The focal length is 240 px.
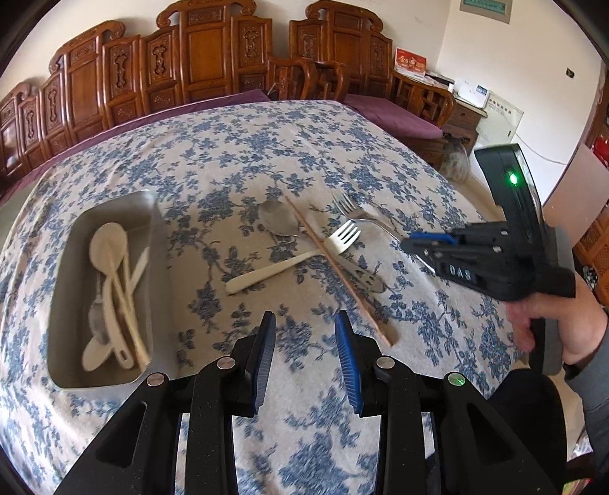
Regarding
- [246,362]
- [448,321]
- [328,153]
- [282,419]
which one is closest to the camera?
[246,362]

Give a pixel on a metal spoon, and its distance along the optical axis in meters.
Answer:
[278, 219], 0.284 meters

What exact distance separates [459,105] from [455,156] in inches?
16.61

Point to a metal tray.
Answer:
(159, 243)

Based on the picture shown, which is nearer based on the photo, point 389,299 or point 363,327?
point 363,327

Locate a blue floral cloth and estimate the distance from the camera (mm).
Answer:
(268,150), 395 mm

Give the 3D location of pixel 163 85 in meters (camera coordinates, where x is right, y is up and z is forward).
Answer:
(-0.716, 0.840, 0.853)

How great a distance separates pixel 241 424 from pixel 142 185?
1.173ft

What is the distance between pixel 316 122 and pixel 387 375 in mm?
569

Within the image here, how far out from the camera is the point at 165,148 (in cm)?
39.6

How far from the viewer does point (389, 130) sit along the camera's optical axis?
2.884 feet

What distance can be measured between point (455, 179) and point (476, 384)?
1757mm

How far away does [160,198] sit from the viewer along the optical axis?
0.296 metres

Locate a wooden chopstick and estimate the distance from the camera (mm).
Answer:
(338, 270), 242 mm

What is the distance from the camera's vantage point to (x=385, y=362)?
0.241 ft

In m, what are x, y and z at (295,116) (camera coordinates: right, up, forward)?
(-0.023, 0.328, 0.535)

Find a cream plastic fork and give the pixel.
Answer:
[291, 260]

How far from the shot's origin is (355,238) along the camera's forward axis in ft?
0.886

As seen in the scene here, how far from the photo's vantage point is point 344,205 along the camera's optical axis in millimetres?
316

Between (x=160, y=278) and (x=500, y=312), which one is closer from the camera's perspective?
(x=160, y=278)

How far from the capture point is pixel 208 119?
19.74 inches

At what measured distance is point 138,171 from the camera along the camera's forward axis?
0.343 metres
